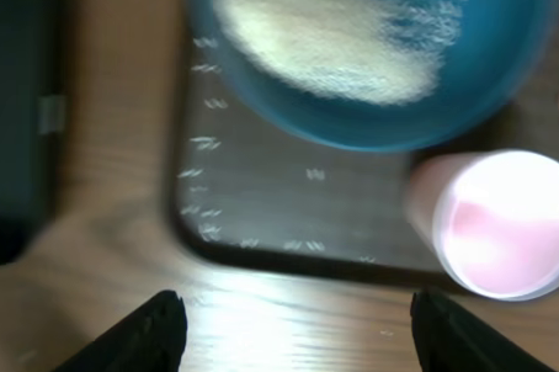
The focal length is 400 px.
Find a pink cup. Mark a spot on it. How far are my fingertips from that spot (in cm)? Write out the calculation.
Where the fingertips would meet: at (291, 311), depth ≈ 9.5 cm
Pink cup: at (501, 216), depth ≈ 26.0 cm
Forward = object depth - fingertip depth = 26.0 - 9.5 = 16.5 cm
Right of the fingertips ≈ 13.6 cm
Down from the fingertips ≈ -0.3 cm
Distance = √(forward² + right² + down²) = √(16.5² + 13.6² + (-0.3)²) = 21.4 cm
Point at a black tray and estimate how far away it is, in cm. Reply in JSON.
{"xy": [287, 203], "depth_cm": 27.5}
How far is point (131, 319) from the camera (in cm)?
7.6
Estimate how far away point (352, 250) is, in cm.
28.3
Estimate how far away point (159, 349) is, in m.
0.081
